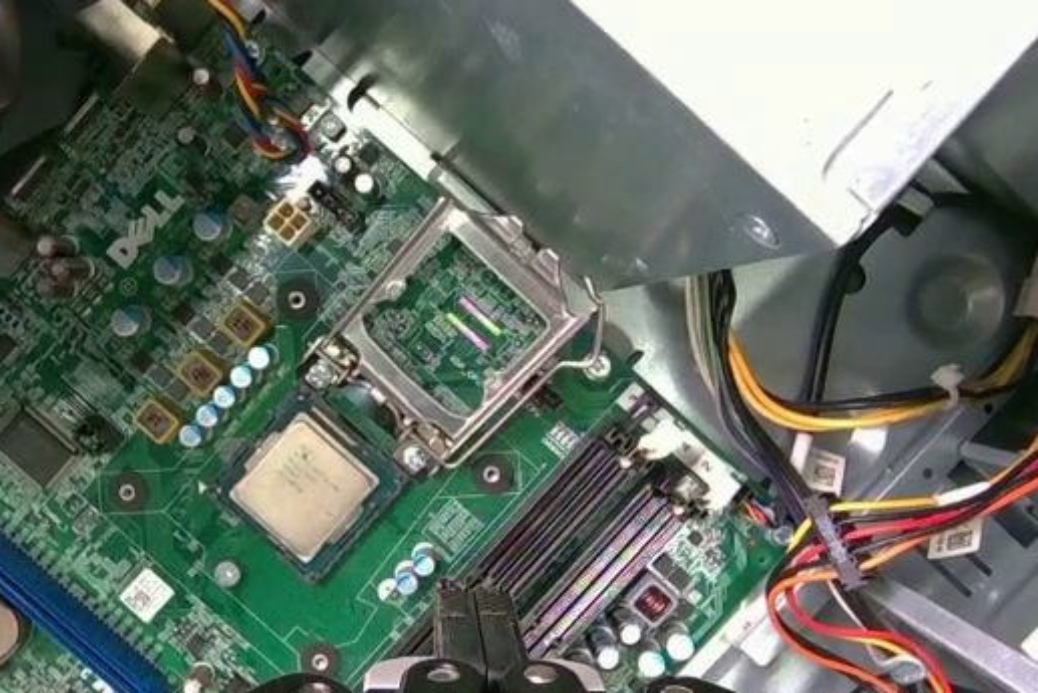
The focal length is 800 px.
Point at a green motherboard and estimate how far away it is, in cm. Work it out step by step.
Pixel: (125, 414)
Endpoints: (10, 273), (409, 643)
Apparent size = √((409 − 10)² + (643 − 273)²) = 544 px
Real size ≈ 15.8 cm
Distance = focal length × real size / apparent size = 800 × 15.8 / 544 = 23.2 cm
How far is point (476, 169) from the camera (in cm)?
21.1
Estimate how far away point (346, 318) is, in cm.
21.8
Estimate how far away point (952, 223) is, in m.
0.236
